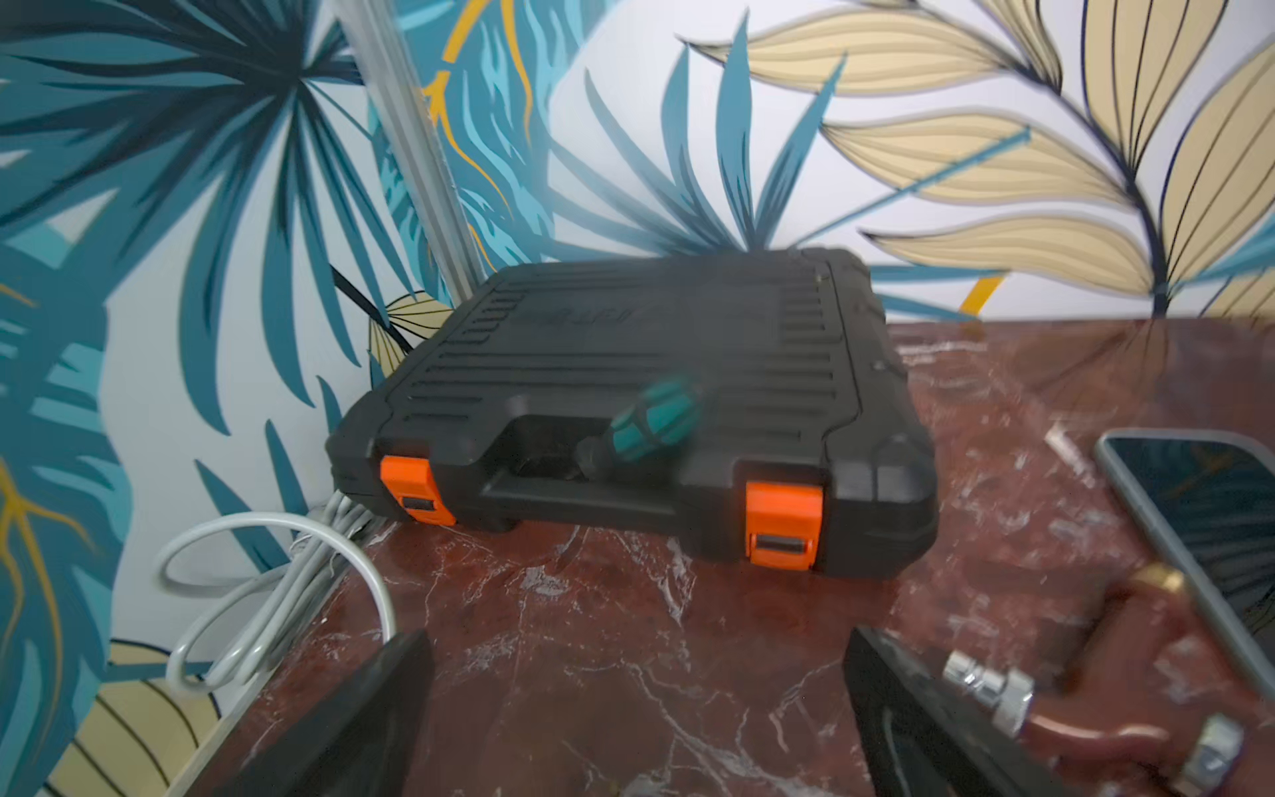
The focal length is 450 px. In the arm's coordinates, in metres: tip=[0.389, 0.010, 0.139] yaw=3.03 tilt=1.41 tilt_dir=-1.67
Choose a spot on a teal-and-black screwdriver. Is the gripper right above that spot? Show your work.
Teal-and-black screwdriver: at (655, 414)
Going straight down, the gripper lands: below the picture
Offset right in the picture ≈ 0.005 m
Offset up in the picture ≈ 0.127 m
Picture right, in the arm's axes = (cos(yaw), sin(yaw)) = (cos(3.03), sin(3.03)) = (-0.994, 0.111)
Picture up, in the arm's axes = (-sin(yaw), cos(yaw)) = (-0.111, -0.994)
Move = offset right × picture right + offset up × picture up = 0.005 × (-0.994, 0.111) + 0.127 × (-0.111, -0.994) = (-0.019, -0.126) m
New position = tip + move = (0.389, 0.010) + (-0.019, -0.126) = (0.370, -0.116) m
Length of the move = √((-0.019)² + (-0.126)²) = 0.127 m
Lined up (within 0.02 m)? 0.127 ≥ 0.02, so no
